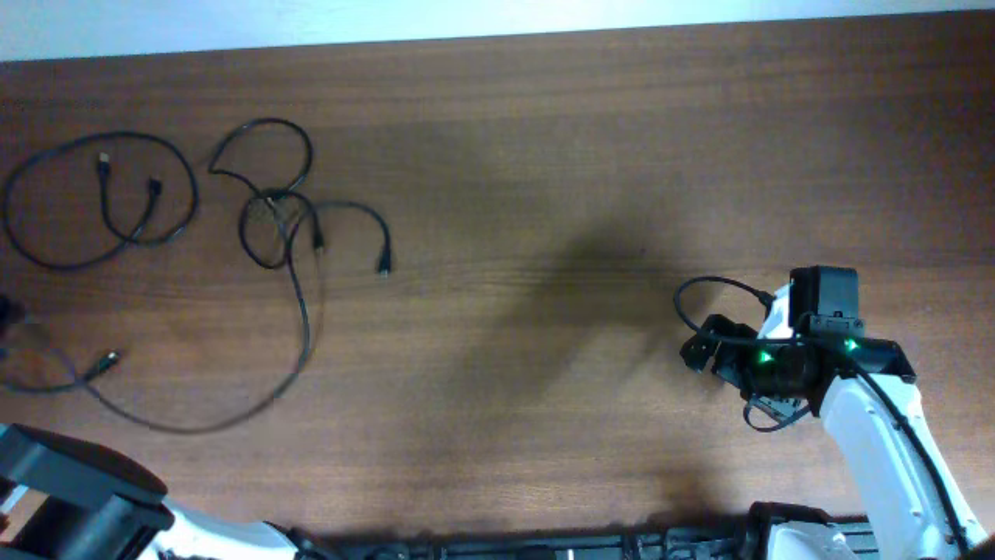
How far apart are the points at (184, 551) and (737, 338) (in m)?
0.563
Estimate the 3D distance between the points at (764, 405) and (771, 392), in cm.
4.6
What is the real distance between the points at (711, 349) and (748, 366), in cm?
4.4
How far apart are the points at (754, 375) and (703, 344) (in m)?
0.063
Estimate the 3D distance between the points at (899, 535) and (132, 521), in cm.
51.1
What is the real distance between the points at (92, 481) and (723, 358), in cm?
58.6
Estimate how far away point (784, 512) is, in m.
0.697
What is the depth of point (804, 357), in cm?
60.6
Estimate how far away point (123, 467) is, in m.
0.490
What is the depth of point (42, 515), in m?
0.467
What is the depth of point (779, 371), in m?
0.700
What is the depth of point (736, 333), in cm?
76.3
